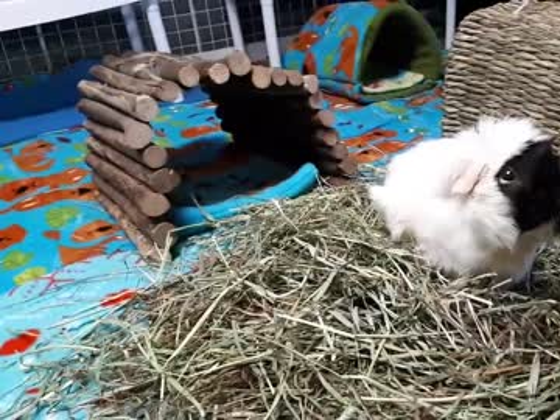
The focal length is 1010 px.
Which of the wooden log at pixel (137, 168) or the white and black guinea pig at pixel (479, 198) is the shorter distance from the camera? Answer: white and black guinea pig
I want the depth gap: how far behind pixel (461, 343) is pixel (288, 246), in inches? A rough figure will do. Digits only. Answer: 6
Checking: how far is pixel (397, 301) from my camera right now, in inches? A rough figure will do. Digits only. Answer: 40
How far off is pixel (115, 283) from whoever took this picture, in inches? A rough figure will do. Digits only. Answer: 46
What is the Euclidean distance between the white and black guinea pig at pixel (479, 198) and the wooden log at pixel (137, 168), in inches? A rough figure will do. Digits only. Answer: 19
